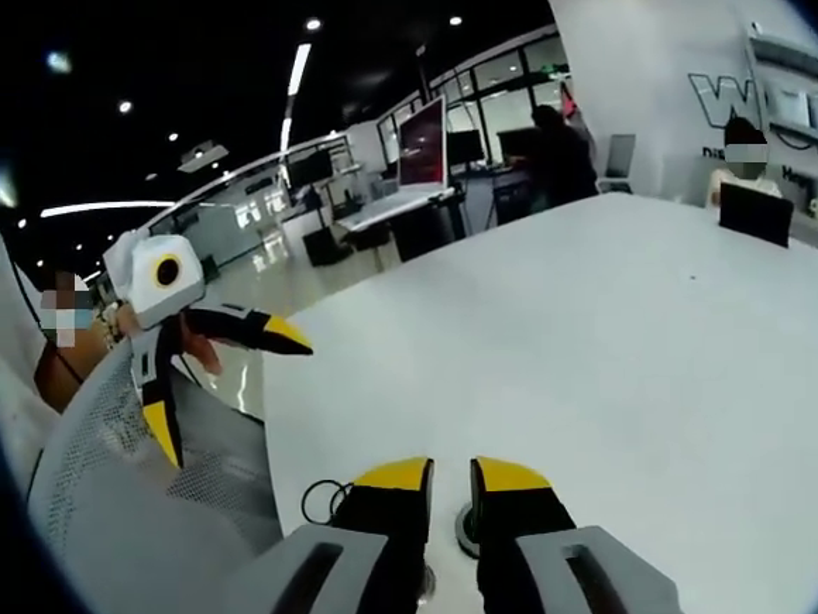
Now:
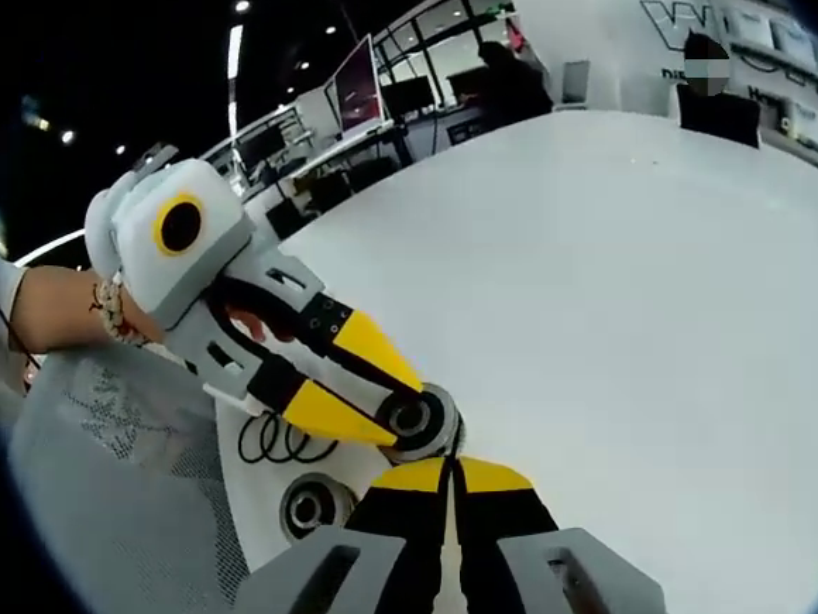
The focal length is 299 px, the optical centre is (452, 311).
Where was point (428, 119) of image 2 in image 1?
[476, 177]
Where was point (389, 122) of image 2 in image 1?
[450, 190]
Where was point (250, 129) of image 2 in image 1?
[300, 148]
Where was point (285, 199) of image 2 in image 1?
[324, 228]
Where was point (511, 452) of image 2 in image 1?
hidden
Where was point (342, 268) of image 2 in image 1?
[404, 350]
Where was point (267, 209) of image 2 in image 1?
[305, 233]
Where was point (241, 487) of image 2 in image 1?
hidden
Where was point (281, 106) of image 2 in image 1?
[333, 132]
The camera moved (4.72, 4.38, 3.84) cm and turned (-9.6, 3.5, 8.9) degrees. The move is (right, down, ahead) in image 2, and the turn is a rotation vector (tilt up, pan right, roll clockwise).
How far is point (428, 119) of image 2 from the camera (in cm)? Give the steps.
In image 1: (476, 177)
Lens distortion: too large to triangulate
Depth by eye ~ 171.9 cm
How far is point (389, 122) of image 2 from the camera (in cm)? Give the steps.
In image 1: (450, 190)
Lens distortion: too large to triangulate
Depth by eye ~ 56.4 cm
